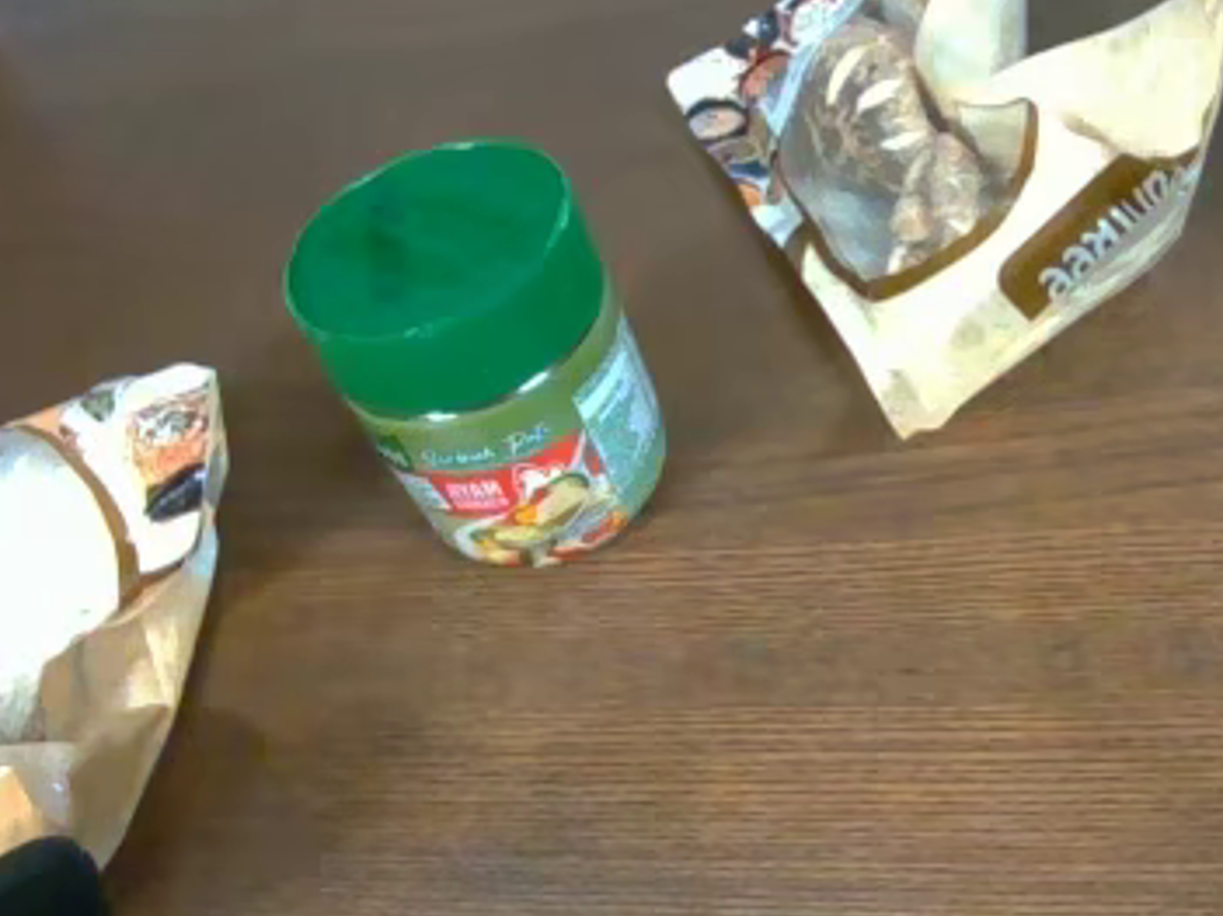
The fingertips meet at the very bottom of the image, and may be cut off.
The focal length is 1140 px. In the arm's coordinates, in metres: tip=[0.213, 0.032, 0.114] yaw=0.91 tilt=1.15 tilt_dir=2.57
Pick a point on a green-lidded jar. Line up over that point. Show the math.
Green-lidded jar: at (475, 353)
Spot straight below the gripper: below the image
Gap right in the image ≈ -0.071 m
Gap up in the image ≈ 0.136 m
Image right, in the arm's axes = (cos(yaw), sin(yaw)) = (cos(0.91), sin(0.91)) = (0.614, 0.790)
Image up, in the arm's axes = (-sin(yaw), cos(yaw)) = (-0.790, 0.614)
Move = gap right × image right + gap up × image up = -0.071 × (0.614, 0.790) + 0.136 × (-0.790, 0.614) = (-0.151, 0.027) m
Target = tip + move = (0.213, 0.032) + (-0.151, 0.027) = (0.062, 0.059) m
Distance to move = √((-0.151)² + 0.027²) = 0.153 m
Lined up before the move (within 0.02 m)? 0.153 ≥ 0.02, so no
